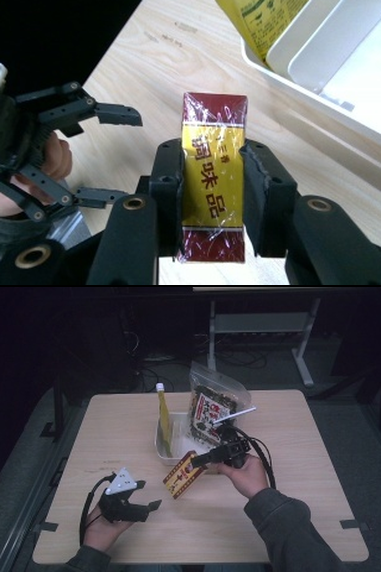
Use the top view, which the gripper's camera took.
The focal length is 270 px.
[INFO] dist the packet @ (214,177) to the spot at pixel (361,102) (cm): 17.8
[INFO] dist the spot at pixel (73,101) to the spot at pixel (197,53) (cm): 16.8
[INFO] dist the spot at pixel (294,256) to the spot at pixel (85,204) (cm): 18.3
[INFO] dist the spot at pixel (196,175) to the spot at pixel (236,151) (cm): 1.7
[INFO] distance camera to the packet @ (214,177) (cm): 9.8
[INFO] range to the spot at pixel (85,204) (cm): 21.3
